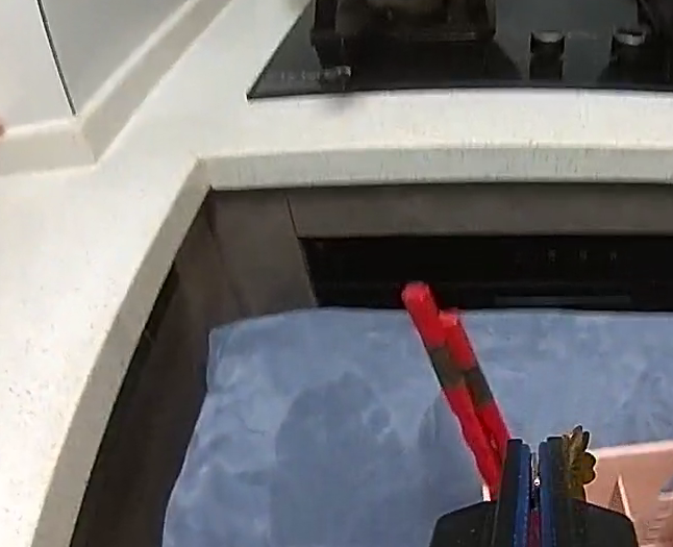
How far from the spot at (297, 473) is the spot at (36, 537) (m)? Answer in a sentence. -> The segment joining the spot at (36, 537) and the spot at (297, 473) has a length of 0.190 m.
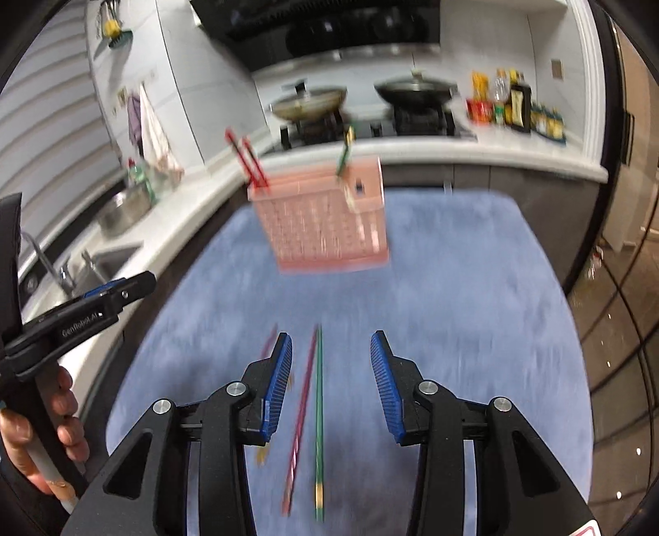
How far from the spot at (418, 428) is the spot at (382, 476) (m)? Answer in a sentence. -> The segment joining the spot at (382, 476) and the spot at (418, 428) has a length of 0.191 m.
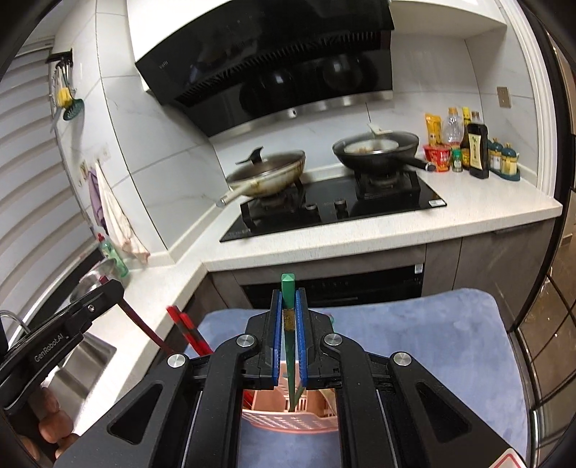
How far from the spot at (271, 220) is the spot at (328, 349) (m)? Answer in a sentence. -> The segment joining the spot at (328, 349) and the spot at (271, 220) has a length of 0.716 m.
